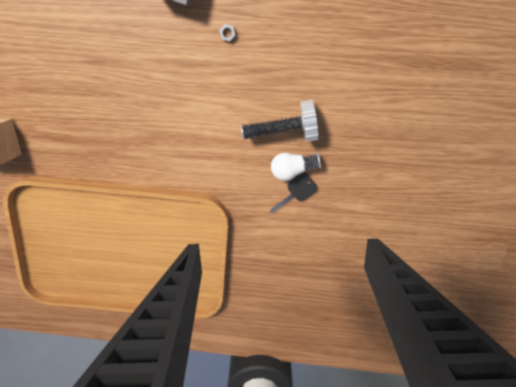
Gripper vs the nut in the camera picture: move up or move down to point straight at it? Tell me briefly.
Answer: Seen from the hand camera, aiming at the nut calls for a shift up.
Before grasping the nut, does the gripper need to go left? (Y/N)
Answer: Y
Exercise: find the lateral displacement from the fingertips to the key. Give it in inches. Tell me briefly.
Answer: Measured left/right from the fingertips, the key sits 1.4 inches to the right.
